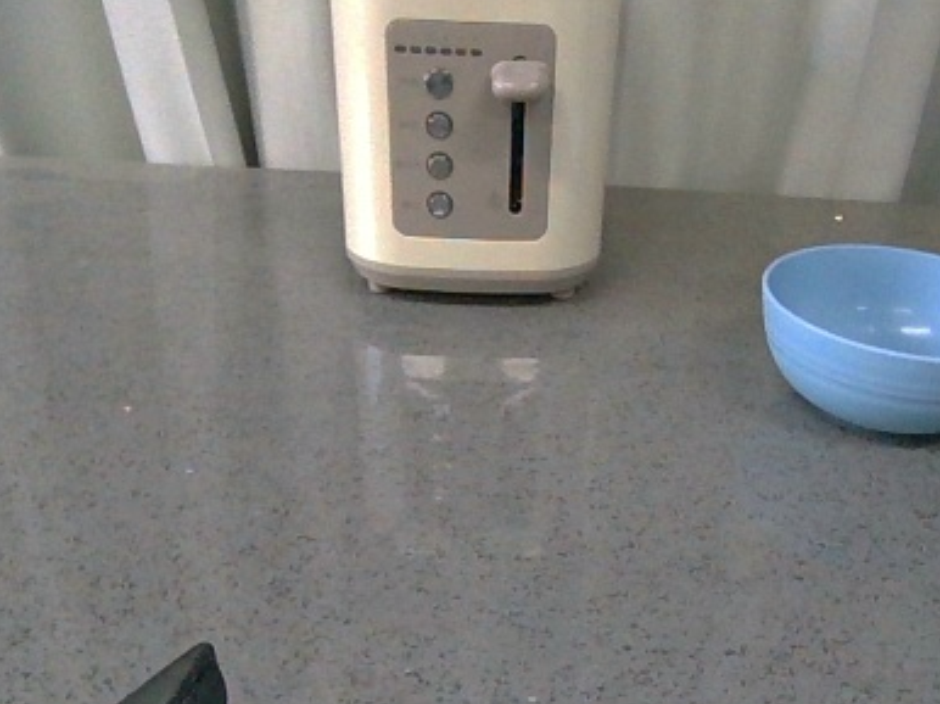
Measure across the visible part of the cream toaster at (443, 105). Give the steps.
Real size ≈ 14.1 cm
Endpoints: (339, 103), (609, 109)
Size in pixels = √((609 − 339)² + (109 − 103)²) = 270 px
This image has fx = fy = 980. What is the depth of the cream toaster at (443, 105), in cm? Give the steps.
Distance from the camera = focal length × real size / size in pixels = 980 × 14.1 / 270 = 51.2 cm
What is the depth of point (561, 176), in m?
0.515
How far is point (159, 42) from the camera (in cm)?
73.1
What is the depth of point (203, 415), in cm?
45.2
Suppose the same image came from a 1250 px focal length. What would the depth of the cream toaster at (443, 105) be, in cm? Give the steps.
Distance from the camera = focal length × real size / size in pixels = 1250 × 14.1 / 270 = 65.3 cm
